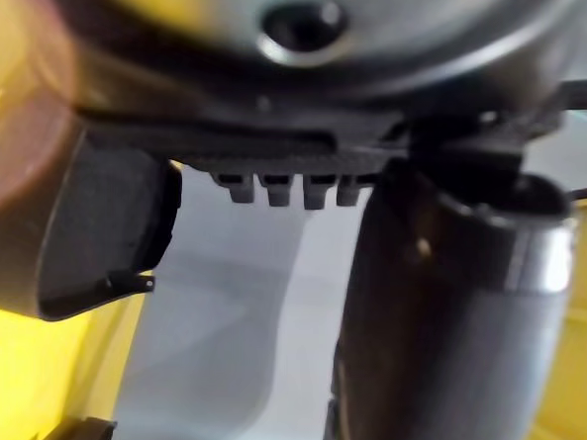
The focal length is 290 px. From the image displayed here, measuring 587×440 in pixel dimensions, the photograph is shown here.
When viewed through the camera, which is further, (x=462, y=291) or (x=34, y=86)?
(x=34, y=86)

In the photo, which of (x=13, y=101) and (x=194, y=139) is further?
(x=13, y=101)

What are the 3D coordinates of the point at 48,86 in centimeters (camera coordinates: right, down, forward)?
(-4.3, -2.4, 5.4)

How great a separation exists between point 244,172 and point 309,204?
2.42 inches

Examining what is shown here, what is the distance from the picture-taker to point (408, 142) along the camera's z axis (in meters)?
0.059

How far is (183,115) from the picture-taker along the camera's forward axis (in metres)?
0.058

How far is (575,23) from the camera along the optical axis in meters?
0.048

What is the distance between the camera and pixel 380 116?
0.186ft

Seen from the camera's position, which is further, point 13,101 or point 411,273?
point 13,101

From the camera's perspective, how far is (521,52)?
0.161ft

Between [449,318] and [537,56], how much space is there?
0.152 ft

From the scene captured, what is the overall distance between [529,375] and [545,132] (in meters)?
0.048

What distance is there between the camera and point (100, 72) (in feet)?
0.173

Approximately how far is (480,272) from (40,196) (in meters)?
0.179

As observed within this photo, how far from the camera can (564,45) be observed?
50mm

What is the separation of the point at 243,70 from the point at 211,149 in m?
0.021

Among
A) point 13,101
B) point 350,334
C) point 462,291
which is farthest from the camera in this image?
point 13,101

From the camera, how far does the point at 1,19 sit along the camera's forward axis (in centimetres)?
12.4

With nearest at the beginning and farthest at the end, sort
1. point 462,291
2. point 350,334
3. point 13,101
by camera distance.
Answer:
point 462,291, point 350,334, point 13,101

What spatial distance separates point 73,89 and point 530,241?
0.079 meters

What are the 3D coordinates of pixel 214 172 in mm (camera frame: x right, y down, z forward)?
(-23, -13, 86)

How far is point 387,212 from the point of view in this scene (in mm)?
58

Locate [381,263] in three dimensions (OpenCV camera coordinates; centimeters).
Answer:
(1.8, 0.9, 5.9)
